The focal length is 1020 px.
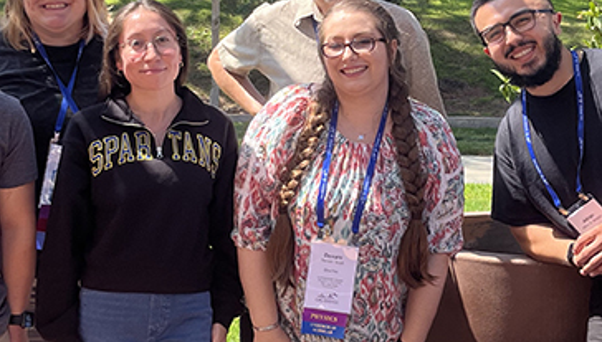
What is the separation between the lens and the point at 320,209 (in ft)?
9.23

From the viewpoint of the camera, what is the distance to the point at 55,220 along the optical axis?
287cm

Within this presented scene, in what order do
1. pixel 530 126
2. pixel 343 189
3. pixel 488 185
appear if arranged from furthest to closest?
pixel 488 185, pixel 530 126, pixel 343 189

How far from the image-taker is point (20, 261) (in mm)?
2910

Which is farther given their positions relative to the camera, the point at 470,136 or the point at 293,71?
the point at 470,136

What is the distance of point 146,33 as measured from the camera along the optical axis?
9.56 feet

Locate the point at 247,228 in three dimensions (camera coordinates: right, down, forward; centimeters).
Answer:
(-15, 16, 286)

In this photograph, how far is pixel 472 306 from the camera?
3.51 m

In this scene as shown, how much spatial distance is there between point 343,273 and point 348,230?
0.39 ft

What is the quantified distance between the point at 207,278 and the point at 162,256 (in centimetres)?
17

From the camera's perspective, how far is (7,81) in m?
3.36

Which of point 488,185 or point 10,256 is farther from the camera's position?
point 488,185

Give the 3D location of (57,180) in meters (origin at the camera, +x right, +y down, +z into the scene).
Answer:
(-0.70, 0.03, 2.89)

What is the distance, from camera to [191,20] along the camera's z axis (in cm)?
2186

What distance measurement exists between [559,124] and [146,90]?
133cm

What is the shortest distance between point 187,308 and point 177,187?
35cm

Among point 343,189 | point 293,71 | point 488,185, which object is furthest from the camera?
point 488,185

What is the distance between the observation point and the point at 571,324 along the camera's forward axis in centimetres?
344

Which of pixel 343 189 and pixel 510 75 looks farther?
pixel 510 75

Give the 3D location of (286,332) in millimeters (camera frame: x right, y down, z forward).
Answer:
(-41, 466, 2914)

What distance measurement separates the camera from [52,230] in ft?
9.40

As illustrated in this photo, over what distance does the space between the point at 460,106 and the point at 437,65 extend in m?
1.38

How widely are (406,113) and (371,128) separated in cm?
11
